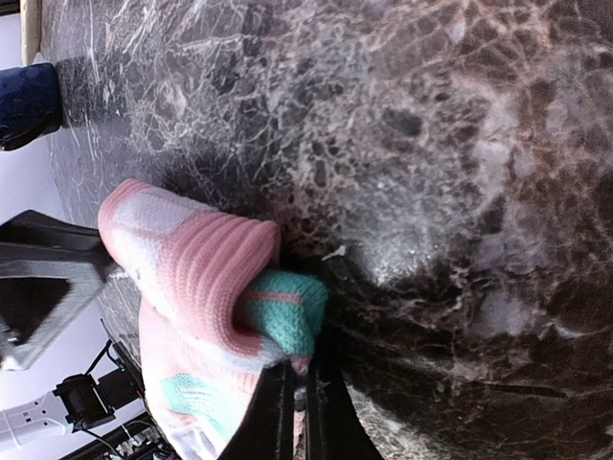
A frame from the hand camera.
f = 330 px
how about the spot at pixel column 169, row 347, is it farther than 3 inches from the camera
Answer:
Yes.
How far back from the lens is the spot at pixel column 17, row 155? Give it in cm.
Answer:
About 46.9 centimetres.
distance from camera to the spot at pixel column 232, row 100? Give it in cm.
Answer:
The spot at pixel column 232, row 100 sits about 8.2 centimetres away.
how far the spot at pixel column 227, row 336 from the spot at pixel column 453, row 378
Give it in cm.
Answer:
Best guess: 5.3 centimetres.
